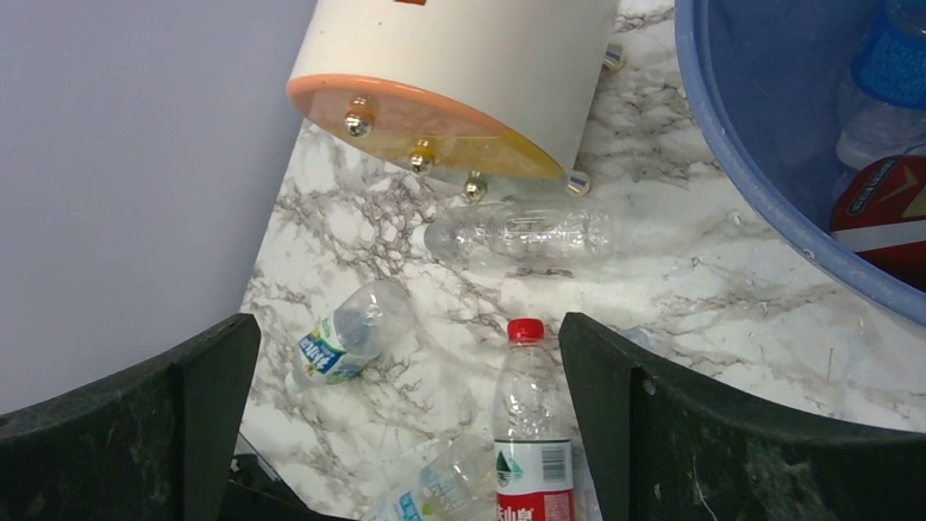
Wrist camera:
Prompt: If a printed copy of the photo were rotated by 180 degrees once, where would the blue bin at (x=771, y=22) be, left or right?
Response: left

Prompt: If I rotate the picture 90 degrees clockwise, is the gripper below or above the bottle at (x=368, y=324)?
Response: below

